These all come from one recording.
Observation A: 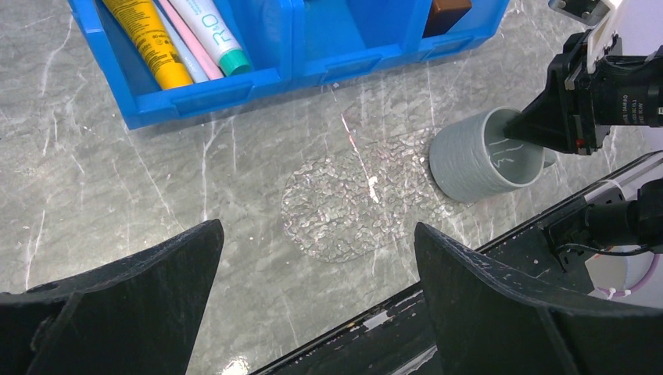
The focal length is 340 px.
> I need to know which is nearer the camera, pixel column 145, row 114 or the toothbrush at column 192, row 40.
Pixel column 145, row 114.
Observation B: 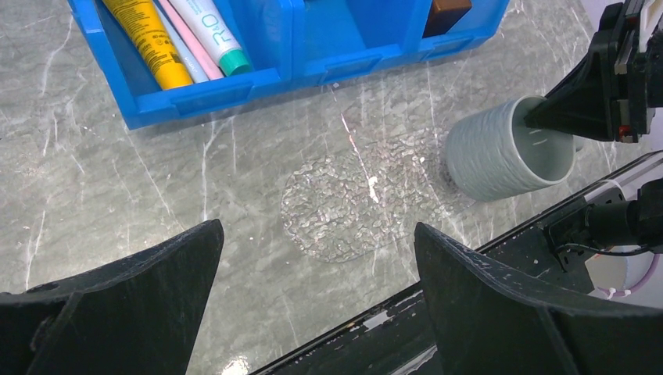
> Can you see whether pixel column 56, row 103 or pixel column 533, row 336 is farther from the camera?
Pixel column 56, row 103.
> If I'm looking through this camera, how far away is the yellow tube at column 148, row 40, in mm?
314 millimetres.
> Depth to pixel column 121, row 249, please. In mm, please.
297 millimetres.
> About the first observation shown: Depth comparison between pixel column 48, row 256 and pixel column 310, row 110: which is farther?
Pixel column 310, row 110.
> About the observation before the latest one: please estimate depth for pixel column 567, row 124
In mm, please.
315 millimetres.
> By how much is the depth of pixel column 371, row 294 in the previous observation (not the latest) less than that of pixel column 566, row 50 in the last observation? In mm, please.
231 millimetres.
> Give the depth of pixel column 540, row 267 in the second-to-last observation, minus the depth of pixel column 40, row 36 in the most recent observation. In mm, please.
156 millimetres.
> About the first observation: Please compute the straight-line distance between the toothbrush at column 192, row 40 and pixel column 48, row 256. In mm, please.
239 millimetres.
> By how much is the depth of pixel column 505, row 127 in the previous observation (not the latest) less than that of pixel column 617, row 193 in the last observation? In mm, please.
158 millimetres.
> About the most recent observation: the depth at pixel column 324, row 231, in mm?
367 millimetres.
